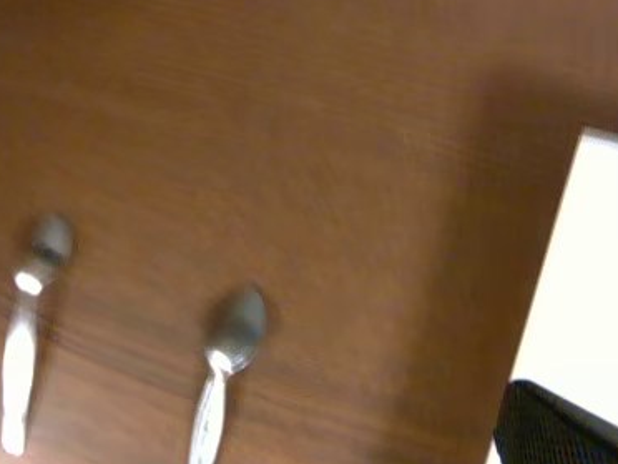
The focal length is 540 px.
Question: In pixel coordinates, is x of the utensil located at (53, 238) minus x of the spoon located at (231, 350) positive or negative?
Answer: negative

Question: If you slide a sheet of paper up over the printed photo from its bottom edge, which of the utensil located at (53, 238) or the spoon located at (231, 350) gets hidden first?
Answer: the spoon

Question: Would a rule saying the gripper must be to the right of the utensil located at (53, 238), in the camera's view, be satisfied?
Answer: yes

